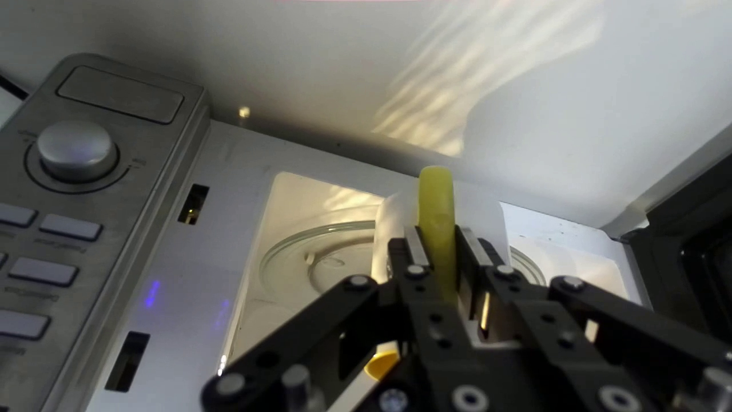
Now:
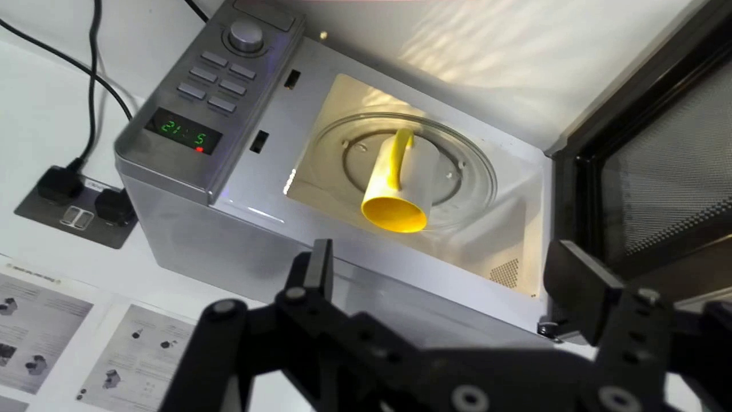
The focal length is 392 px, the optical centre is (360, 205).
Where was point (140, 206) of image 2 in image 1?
out of view
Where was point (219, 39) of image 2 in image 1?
[19, 164]
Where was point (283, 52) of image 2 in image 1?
[164, 164]
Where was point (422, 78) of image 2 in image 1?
[413, 154]
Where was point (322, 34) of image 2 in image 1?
[242, 111]
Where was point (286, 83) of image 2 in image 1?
[182, 214]
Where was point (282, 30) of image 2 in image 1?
[160, 123]
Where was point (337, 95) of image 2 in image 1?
[283, 201]
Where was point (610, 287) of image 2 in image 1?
on the gripper
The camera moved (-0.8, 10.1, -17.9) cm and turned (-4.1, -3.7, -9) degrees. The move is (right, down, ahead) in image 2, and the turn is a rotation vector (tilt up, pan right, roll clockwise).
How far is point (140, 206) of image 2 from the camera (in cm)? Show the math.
Same point in image 1: out of view, so can't triangulate
Estimated depth ≈ 35.9 cm
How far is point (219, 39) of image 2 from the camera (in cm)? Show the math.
Same point in image 1: (19, 164)
Lens distortion: small
Without the rotation = (19, 164) rotated by (4.1, 3.7, 9) degrees = (69, 89)
Disparity in x = 69 − 219 = -150 px
Pixels from centre = 69 − 360 = -291 px
Depth = (focal length × move right − pixels from centre × move ahead) / disparity = (392 × (-0.8) − (-291) × (-17.9)) / (-150) = (-313.6 − 5208.9) / (-150) = -5522.5 / (-150) = 36.8 cm
